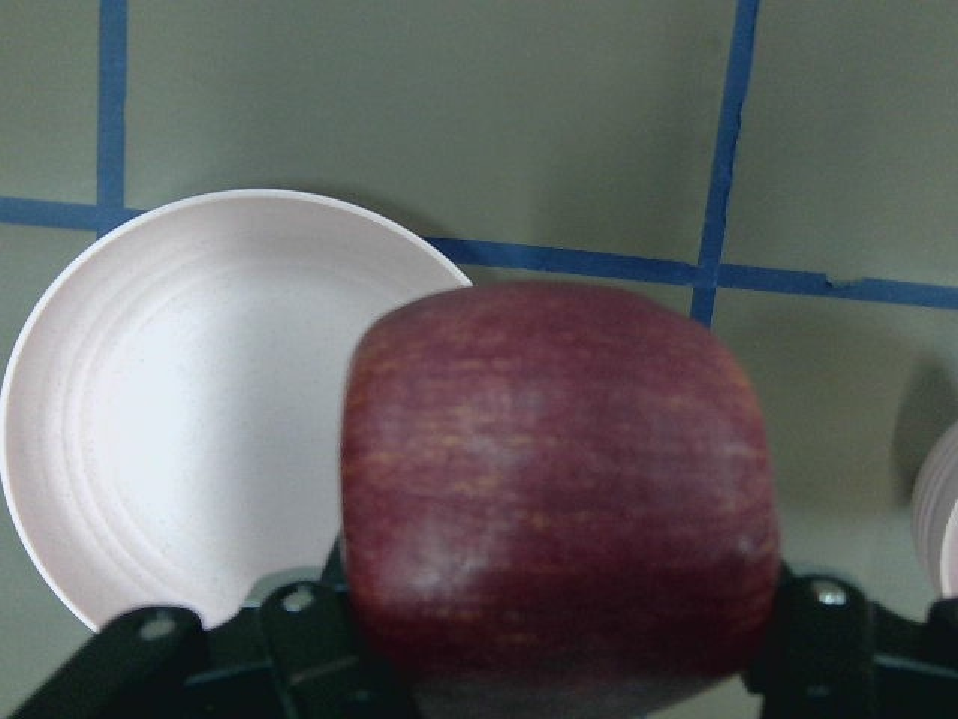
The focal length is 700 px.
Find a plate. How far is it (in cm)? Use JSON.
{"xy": [174, 381], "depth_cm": 27.9}
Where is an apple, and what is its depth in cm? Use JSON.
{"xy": [560, 525], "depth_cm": 9.5}
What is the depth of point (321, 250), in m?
0.270
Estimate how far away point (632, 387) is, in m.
0.101
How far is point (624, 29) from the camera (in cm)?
27.8
